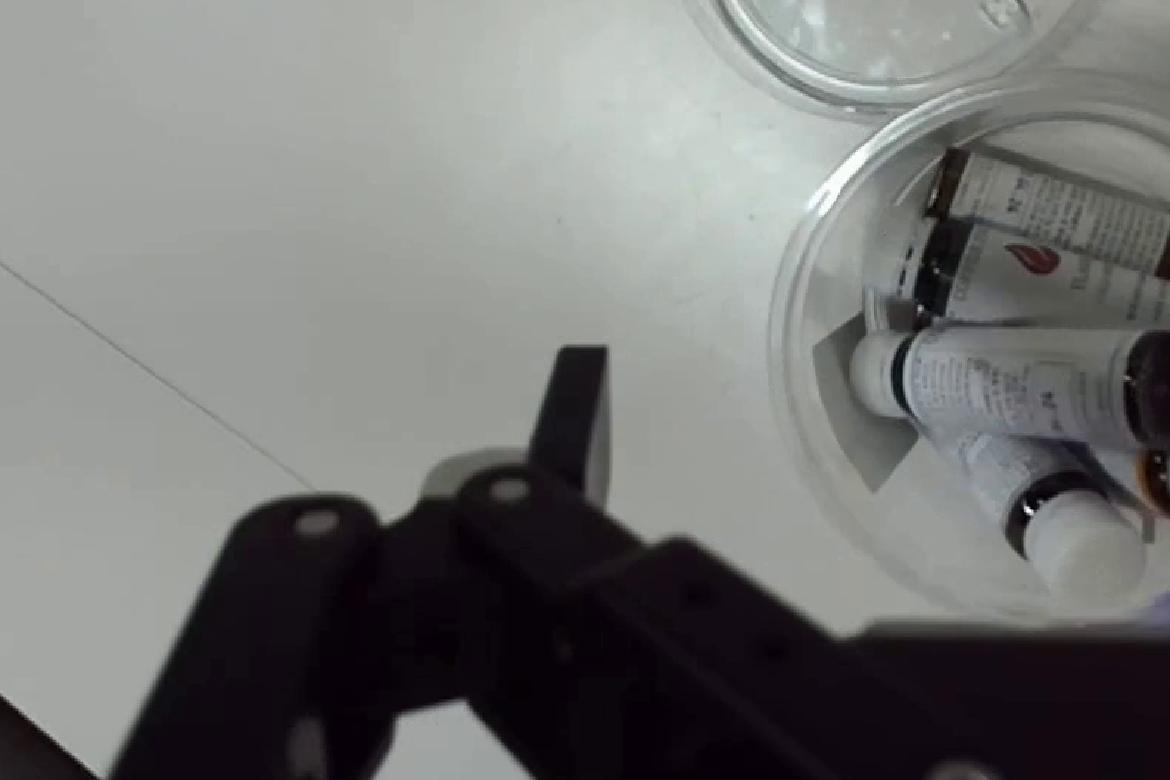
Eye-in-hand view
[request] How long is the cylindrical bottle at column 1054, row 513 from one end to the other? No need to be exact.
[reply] 4 cm
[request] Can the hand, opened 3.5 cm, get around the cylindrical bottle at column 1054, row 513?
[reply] yep
